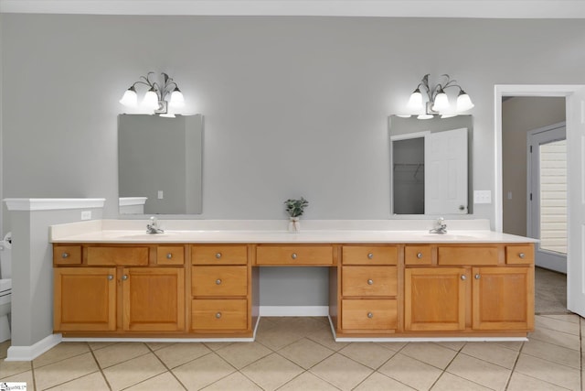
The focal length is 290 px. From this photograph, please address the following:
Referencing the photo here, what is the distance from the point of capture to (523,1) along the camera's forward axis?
95.1 inches

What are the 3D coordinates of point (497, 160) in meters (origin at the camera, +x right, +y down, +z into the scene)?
(1.86, -0.32, 2.60)

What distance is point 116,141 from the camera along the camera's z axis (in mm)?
2615

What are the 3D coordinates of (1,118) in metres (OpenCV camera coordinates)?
(-2.62, -0.69, 2.58)

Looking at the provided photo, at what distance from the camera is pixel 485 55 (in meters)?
2.62

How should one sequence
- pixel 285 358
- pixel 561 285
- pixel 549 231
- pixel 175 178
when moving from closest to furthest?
pixel 285 358 → pixel 175 178 → pixel 561 285 → pixel 549 231

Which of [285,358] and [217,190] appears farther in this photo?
[217,190]

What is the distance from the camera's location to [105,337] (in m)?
2.13

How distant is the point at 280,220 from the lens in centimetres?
261

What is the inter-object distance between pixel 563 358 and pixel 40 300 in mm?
3603

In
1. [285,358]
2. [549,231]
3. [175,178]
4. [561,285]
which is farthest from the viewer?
[549,231]

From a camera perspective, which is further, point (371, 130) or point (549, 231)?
point (549, 231)

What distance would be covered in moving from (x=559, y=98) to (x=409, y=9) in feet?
9.60

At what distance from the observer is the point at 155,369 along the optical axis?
1.81 m

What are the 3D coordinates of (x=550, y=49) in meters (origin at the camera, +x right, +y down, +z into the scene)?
(2.36, -1.33, 2.62)

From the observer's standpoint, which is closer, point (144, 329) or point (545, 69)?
point (144, 329)

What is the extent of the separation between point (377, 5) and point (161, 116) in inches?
84.7

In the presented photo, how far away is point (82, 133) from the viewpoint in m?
2.61

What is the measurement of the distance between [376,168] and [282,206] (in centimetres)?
92

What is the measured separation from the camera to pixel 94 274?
2.07 meters

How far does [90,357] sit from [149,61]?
2.42 m

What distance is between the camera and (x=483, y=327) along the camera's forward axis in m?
2.07

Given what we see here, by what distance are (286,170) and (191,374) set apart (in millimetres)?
1678
